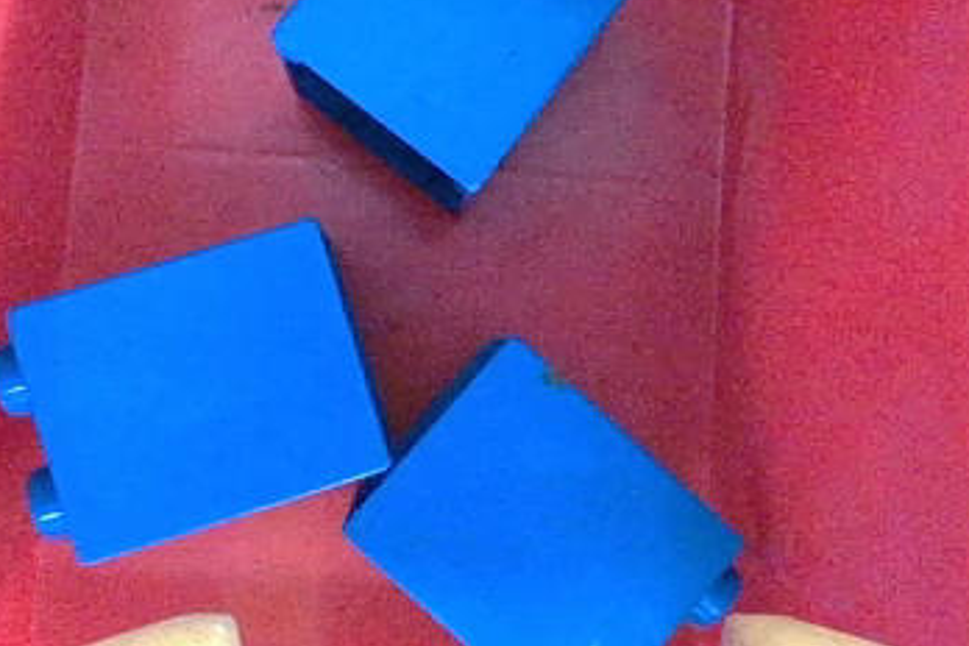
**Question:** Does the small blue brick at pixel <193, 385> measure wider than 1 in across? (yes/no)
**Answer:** Yes.

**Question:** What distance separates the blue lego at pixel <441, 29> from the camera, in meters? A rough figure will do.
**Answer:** Close to 0.13 m.

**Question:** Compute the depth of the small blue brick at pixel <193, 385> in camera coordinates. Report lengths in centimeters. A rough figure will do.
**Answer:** Close to 13 cm.

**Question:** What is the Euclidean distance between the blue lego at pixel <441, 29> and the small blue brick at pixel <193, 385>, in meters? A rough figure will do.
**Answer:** About 0.05 m.

